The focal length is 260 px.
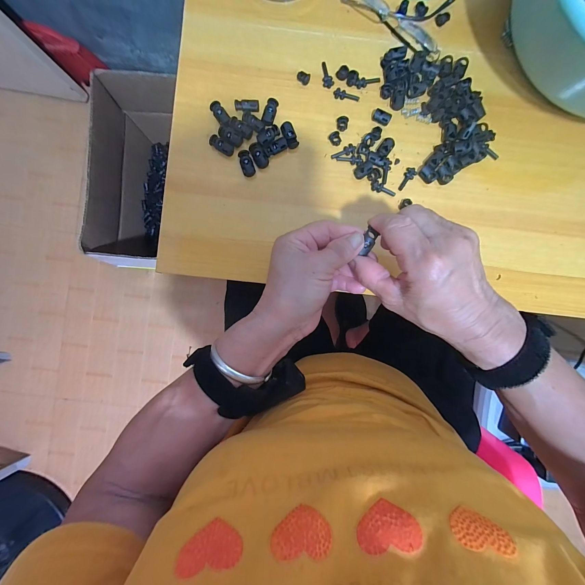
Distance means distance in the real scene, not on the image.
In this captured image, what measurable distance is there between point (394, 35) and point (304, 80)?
12.1 centimetres

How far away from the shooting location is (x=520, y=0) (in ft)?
0.926

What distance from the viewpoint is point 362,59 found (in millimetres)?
307

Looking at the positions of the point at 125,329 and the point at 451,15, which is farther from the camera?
the point at 125,329

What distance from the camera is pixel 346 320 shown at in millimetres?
721

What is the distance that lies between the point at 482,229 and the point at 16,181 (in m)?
1.193

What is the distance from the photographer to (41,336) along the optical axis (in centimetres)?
81.8

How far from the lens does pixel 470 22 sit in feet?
1.021

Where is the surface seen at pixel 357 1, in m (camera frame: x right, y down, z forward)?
(0.076, -0.341, 0.309)

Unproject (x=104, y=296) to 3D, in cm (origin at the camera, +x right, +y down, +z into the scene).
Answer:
(-58.0, 1.2, 81.5)

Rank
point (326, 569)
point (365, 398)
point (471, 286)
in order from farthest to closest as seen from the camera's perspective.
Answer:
point (365, 398), point (471, 286), point (326, 569)

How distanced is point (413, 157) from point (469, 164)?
0.064 metres

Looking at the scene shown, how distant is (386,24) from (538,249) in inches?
12.63

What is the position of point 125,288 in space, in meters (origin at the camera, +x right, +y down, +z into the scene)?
(-0.510, -0.012, 0.808)

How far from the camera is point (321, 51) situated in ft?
1.008

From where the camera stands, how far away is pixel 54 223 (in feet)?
2.676

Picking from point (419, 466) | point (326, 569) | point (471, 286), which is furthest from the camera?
point (471, 286)

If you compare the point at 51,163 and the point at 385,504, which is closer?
the point at 385,504

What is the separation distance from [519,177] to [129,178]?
783mm

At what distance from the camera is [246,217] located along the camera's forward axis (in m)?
0.307

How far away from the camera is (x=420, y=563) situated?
12.5 cm

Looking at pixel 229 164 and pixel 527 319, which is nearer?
pixel 527 319

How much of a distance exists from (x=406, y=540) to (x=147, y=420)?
0.199m
